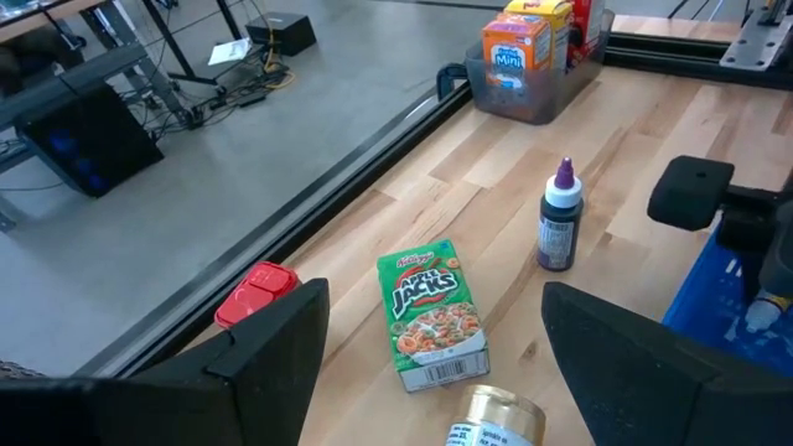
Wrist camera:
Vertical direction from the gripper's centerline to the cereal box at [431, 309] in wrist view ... down
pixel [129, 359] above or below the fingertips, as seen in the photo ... below
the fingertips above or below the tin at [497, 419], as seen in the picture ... above
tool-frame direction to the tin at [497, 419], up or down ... down
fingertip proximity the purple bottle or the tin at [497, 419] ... the tin
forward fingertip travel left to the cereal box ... 19.2 centimeters
